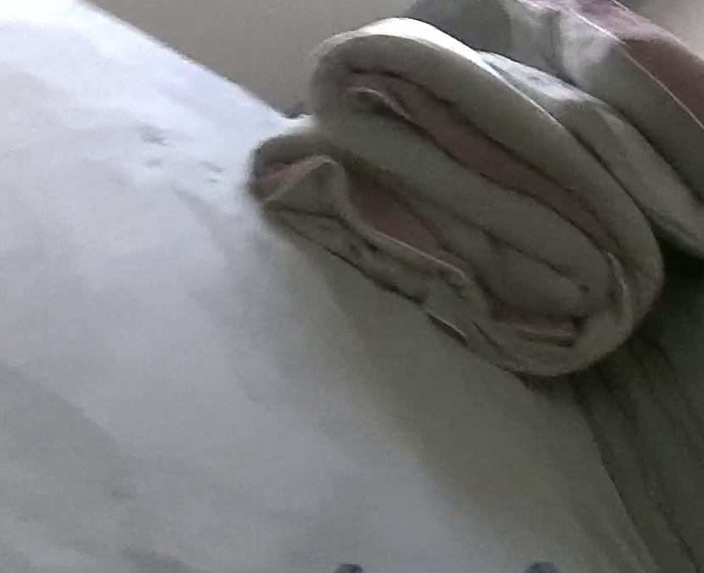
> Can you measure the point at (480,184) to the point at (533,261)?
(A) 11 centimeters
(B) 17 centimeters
(A) 11 centimeters
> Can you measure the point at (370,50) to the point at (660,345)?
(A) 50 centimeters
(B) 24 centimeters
(A) 50 centimeters
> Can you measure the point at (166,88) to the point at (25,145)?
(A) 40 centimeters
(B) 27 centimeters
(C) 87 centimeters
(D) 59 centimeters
(A) 40 centimeters
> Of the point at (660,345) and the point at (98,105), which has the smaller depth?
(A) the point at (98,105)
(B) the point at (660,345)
(A) the point at (98,105)
